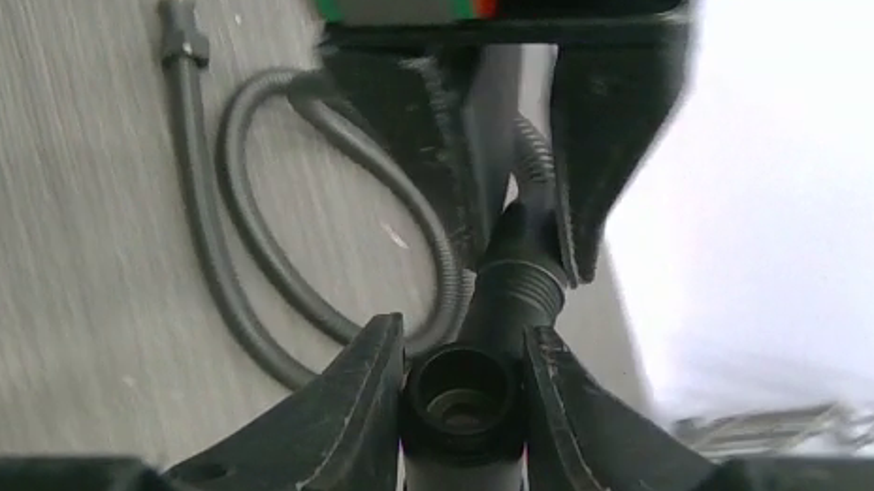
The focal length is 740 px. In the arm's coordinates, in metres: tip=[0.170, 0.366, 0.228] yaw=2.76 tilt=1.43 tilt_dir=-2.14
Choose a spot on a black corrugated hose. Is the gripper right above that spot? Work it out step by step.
Black corrugated hose: pixel (307, 93)
Spot straight below the gripper: (461, 341)
Gap right in the image: about 0.098 m, after correcting for the viewing angle (in raw pixels, the point is left of the landing spot)
Gap up in the image: about 0.221 m
Image right, in the arm's axes = (cos(yaw), sin(yaw)) = (cos(2.76), sin(2.76)) = (-0.928, 0.372)
Image up, in the arm's axes = (-sin(yaw), cos(yaw)) = (-0.372, -0.928)
Move = gap right * image right + gap up * image up = 0.098 * (-0.928, 0.372) + 0.221 * (-0.372, -0.928) = (-0.173, -0.169) m
New position = tip + move = (0.170, 0.366) + (-0.173, -0.169) = (-0.003, 0.197) m
Length of the move = sqrt((-0.173)^2 + (-0.169)^2) = 0.242 m
Lined up (within 0.02 m)? 0.242 >= 0.02, so no
